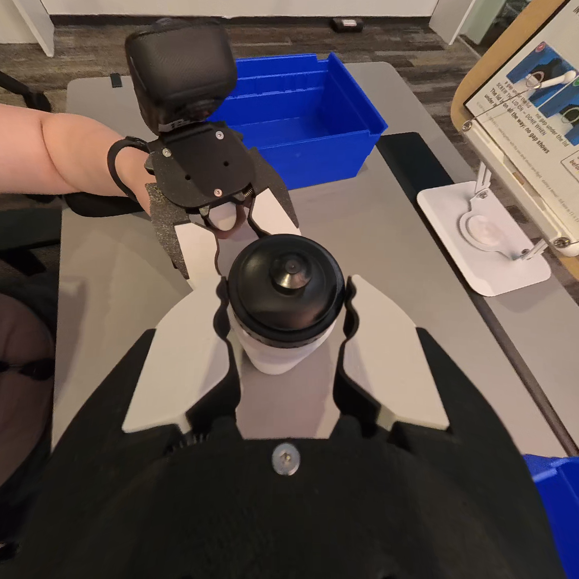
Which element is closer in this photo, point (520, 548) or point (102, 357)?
point (520, 548)

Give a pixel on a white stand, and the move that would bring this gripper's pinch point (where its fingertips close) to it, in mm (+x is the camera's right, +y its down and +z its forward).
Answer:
(482, 238), offset (337, -83, 276)

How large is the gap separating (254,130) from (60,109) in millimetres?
1811

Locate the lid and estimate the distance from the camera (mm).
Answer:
[282, 297], 122 mm

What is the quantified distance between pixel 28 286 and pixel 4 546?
400 mm

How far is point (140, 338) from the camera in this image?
0.086 metres

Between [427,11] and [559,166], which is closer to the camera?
[559,166]

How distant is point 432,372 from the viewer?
0.073 metres

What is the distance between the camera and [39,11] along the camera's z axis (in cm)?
163.6

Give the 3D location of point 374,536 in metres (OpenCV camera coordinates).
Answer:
(0.014, 0.041, 0.040)

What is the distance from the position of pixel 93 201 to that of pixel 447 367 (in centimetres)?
48.5

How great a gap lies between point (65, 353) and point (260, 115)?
20.27 inches

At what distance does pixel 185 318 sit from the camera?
0.095 metres

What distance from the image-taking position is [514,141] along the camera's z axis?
297 millimetres

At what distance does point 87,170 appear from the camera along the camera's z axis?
0.312 meters

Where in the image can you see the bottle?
(272,357)

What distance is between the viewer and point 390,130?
0.535 meters

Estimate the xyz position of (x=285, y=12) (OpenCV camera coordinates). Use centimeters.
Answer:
(-3.6, -242.0, 212.5)

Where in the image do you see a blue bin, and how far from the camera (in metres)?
[300,125], 0.506 metres

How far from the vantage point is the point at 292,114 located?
50.6 cm

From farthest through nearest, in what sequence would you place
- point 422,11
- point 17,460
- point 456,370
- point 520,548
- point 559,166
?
point 422,11
point 17,460
point 559,166
point 456,370
point 520,548
